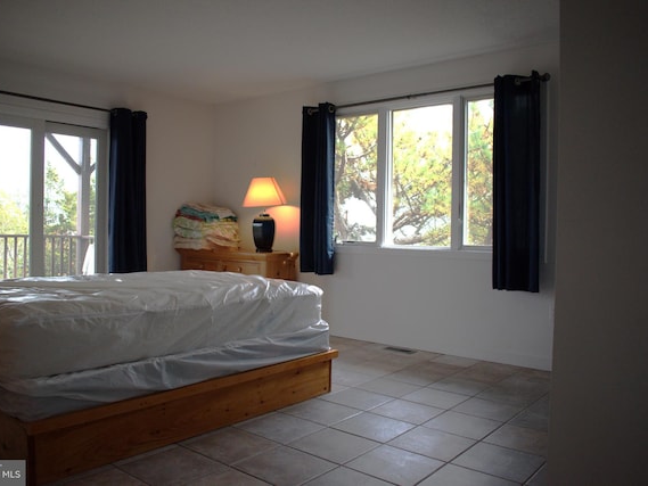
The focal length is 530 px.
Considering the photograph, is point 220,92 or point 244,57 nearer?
point 244,57

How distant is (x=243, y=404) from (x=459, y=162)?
2707mm

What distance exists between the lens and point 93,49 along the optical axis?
4.26m

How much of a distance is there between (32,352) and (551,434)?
1.85 meters

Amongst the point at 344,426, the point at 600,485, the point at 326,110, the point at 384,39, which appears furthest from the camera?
the point at 326,110

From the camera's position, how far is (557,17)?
355 centimetres

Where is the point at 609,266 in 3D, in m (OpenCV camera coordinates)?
(0.81, 0.07, 1.53)

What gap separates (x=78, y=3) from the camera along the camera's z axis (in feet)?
11.1

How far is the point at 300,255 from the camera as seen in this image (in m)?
5.20

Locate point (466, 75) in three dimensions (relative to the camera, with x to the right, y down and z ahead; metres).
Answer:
(1.16, -1.37, 4.39)

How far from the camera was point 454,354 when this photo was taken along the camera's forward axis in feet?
14.7

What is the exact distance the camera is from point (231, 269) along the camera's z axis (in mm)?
5408

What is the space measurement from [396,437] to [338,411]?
1.51 feet

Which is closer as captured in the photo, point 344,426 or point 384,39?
point 344,426

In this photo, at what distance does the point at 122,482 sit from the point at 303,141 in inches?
144

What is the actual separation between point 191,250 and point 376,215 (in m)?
2.08

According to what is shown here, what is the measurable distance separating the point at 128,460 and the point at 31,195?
3.32 m

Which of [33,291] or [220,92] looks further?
[220,92]

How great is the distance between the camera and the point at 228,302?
277 centimetres

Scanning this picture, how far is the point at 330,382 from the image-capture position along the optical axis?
343 cm

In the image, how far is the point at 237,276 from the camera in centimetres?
339

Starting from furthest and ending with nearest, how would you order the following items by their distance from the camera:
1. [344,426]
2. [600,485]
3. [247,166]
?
[247,166] → [344,426] → [600,485]

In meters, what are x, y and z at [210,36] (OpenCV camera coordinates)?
(-0.85, -1.53, 3.95)
